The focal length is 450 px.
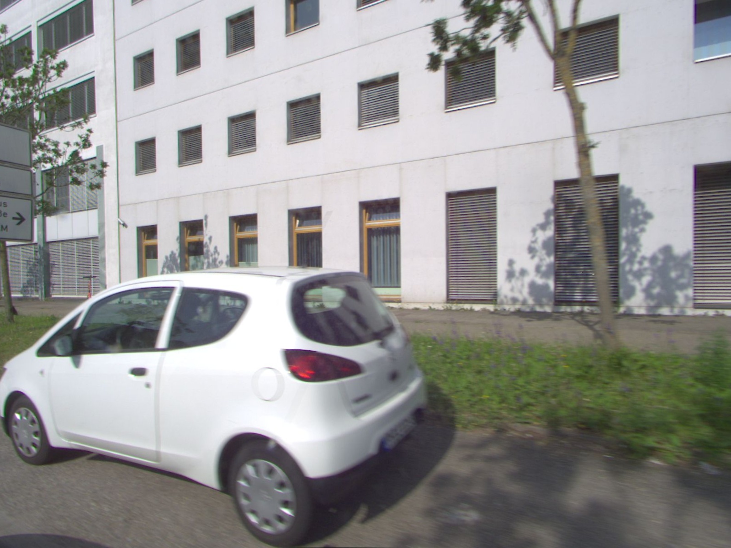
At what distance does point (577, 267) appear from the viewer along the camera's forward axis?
1150 cm

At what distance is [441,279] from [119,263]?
14.7m

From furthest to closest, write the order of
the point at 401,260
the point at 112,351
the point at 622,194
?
the point at 401,260
the point at 622,194
the point at 112,351

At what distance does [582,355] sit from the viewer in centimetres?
560

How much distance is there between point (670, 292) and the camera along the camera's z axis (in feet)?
33.5

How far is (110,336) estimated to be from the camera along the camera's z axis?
3.32 metres

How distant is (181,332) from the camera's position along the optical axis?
111 inches

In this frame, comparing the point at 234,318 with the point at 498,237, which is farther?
the point at 498,237

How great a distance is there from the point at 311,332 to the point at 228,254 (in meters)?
14.5

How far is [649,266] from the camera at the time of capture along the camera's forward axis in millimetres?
10359

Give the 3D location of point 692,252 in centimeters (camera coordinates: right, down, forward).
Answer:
(695, -44, 1003)

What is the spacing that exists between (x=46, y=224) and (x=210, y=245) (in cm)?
1200

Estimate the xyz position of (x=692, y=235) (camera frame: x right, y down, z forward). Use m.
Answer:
(6.94, -0.77, 10.00)

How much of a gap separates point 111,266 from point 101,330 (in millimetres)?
18297

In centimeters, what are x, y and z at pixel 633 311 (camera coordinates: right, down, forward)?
(603, 82, 1050)

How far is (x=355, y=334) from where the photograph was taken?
289cm

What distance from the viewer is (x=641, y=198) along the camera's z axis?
10438 millimetres

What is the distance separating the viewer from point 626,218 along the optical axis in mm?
10563

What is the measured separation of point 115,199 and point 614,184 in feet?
62.2

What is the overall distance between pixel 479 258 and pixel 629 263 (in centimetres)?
352

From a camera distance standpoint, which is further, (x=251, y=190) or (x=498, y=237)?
(x=251, y=190)

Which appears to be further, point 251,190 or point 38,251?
point 38,251

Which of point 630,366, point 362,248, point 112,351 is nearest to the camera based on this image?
point 112,351
